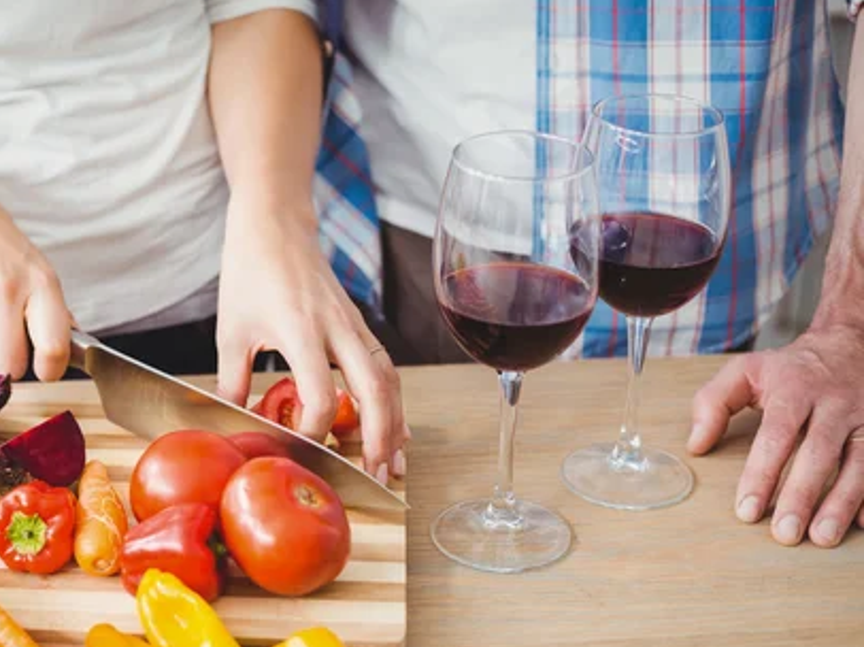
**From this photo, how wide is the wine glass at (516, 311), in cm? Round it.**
7 cm.

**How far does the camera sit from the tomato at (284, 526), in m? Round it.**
0.99 m.

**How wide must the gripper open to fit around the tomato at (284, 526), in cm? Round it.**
7 cm.

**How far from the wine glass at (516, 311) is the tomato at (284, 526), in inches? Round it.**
6 in.

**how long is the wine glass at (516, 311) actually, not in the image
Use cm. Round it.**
22 cm.

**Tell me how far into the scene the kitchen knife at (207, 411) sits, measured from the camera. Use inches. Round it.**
44 in.

